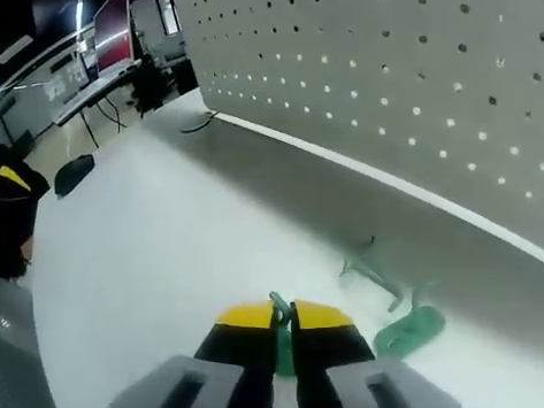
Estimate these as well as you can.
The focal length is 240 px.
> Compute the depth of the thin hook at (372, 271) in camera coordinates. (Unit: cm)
The thin hook at (372, 271) lies at roughly 14.9 centimeters from the camera.
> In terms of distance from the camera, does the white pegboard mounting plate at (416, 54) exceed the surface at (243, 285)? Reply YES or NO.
NO.
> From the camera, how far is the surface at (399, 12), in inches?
The estimated depth of the surface at (399, 12) from the camera is 3.8 inches.
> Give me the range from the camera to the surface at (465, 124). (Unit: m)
The surface at (465, 124) lies at roughly 0.114 meters from the camera.
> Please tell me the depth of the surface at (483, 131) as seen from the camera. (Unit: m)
The z-distance from the camera to the surface at (483, 131) is 0.105 meters.
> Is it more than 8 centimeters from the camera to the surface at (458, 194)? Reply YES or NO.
YES.
